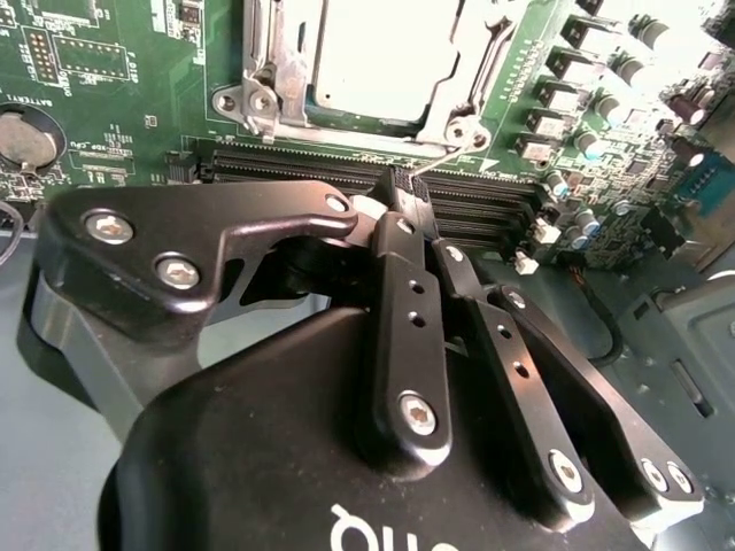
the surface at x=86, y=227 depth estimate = 2.8 inches
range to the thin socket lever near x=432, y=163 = 7.2 inches
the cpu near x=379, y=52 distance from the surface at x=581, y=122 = 3.5 inches
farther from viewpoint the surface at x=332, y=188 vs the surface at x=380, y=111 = the surface at x=380, y=111
